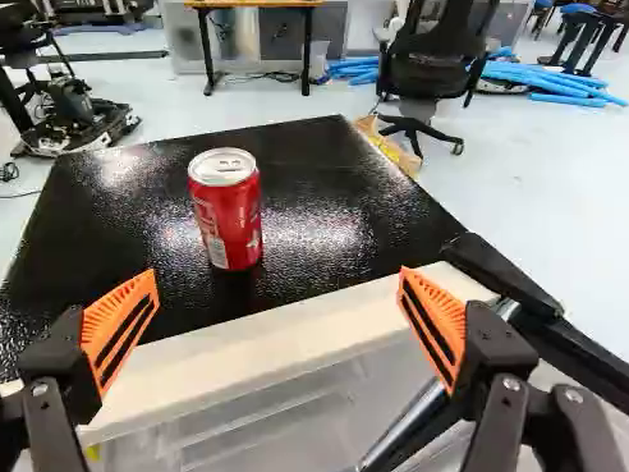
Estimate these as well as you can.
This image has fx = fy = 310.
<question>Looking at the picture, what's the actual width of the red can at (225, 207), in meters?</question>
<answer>I'd say 0.053 m.</answer>
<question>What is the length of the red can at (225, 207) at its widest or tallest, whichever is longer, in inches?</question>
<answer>It comes to about 4.5 in.</answer>
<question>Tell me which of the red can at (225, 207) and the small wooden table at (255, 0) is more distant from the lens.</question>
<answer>The small wooden table is farther.</answer>
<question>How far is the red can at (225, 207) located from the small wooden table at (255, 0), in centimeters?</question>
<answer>~249.2 cm</answer>
